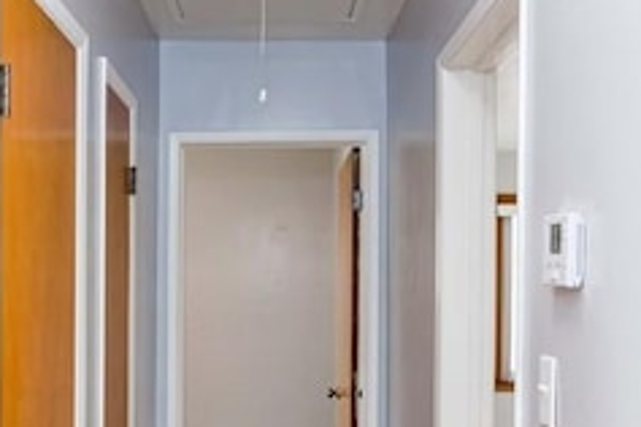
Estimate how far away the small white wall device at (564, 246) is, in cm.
142.8
